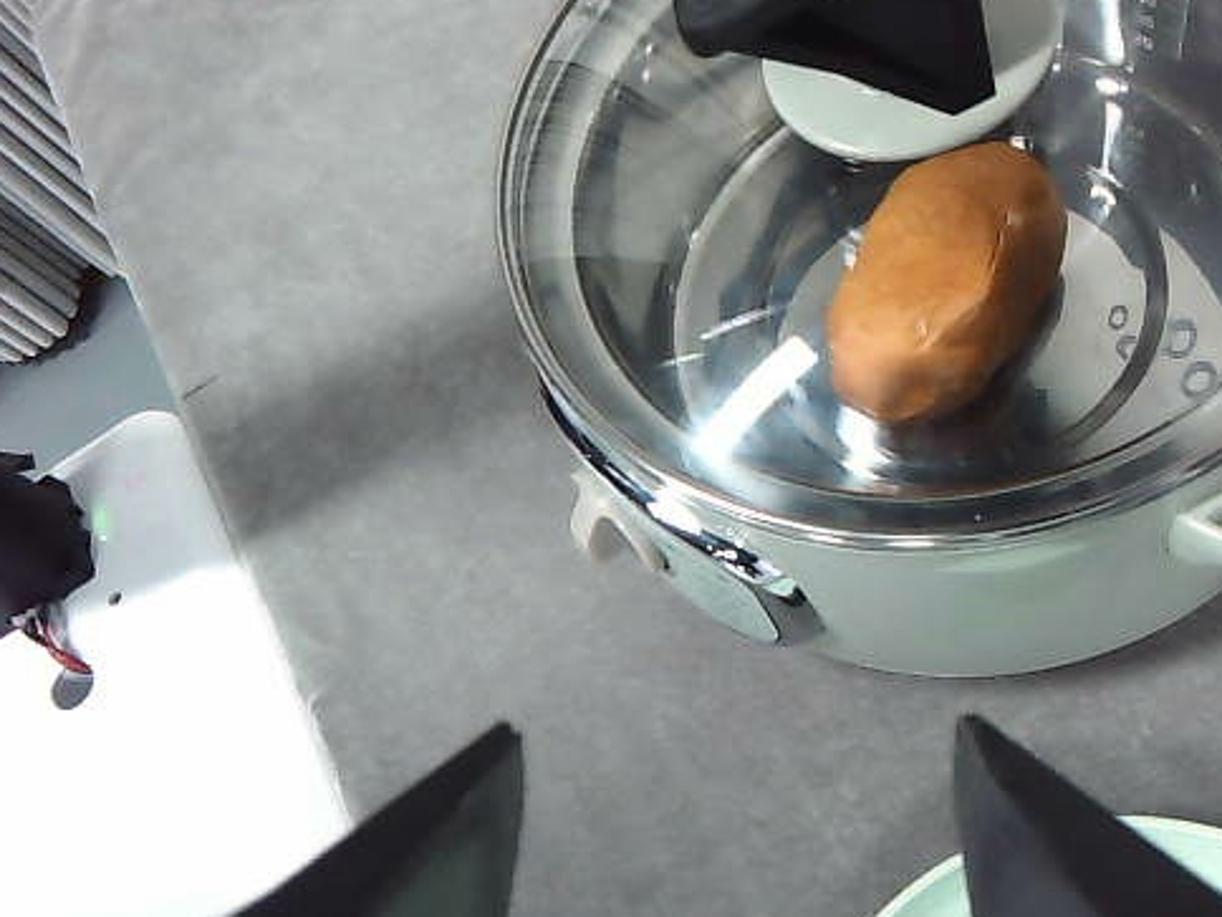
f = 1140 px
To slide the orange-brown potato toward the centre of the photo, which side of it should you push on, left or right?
Right
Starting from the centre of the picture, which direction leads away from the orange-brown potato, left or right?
Left
